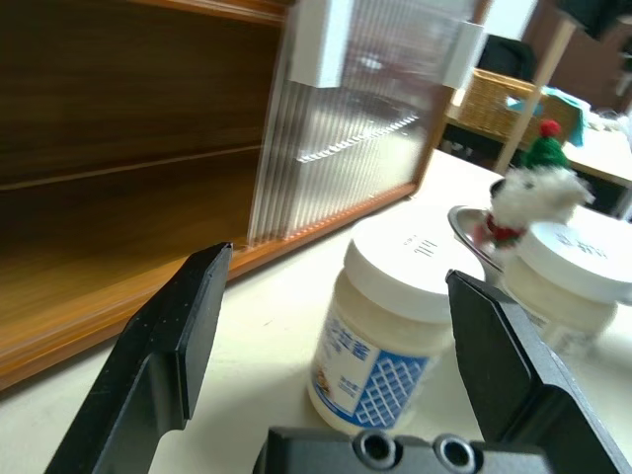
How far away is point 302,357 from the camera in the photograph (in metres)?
0.227

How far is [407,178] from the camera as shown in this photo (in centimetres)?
44.8

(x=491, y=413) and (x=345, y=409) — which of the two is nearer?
(x=491, y=413)

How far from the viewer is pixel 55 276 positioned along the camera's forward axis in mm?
216

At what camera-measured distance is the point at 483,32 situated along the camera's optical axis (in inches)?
14.78

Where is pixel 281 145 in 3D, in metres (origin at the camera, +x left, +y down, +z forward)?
(0.021, -0.056, 0.237)

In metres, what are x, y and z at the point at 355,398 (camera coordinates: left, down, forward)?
(-0.018, 0.074, 0.178)

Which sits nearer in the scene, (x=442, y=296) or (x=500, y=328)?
(x=500, y=328)

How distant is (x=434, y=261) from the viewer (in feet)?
0.539

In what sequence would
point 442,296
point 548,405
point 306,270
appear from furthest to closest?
point 306,270, point 442,296, point 548,405

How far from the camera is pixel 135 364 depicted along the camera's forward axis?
0.065m

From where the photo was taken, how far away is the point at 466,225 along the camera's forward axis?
0.400 metres

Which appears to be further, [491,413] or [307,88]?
[307,88]

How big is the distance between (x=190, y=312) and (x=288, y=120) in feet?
0.573

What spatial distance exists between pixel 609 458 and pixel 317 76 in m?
0.204

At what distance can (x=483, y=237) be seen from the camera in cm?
36.5

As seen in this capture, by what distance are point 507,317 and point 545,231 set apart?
17.3 centimetres

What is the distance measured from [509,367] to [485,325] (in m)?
0.013

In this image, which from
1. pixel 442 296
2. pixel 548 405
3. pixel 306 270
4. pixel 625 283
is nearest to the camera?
pixel 548 405

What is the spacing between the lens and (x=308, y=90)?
23.1 cm

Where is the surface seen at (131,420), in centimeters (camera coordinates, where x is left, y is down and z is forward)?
(3.0, 2.9, 6.2)

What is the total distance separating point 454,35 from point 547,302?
266 millimetres

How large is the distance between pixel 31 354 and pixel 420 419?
0.634 feet
